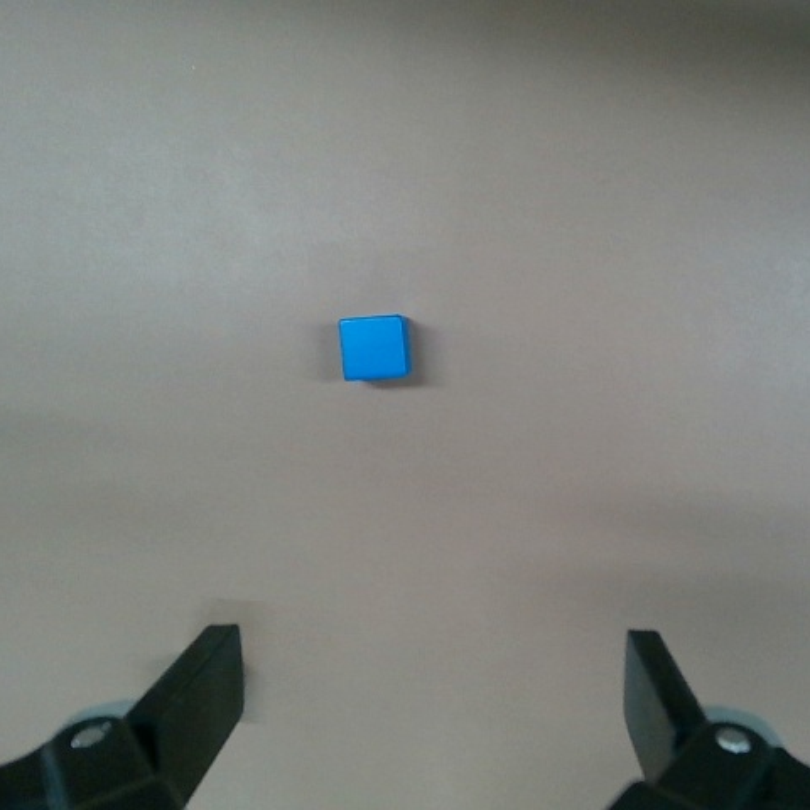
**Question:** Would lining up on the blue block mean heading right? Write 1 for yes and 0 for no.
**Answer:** 0

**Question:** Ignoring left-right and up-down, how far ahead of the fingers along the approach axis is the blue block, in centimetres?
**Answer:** about 36.5 centimetres

